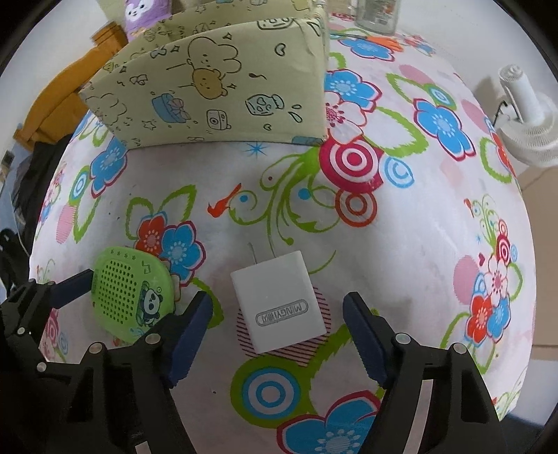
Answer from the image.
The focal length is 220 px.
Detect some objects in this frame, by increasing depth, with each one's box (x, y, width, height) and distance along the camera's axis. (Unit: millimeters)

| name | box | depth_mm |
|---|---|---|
| white square box | [231, 251, 95, 102] | 104 |
| green round speaker | [91, 247, 83, 96] | 130 |

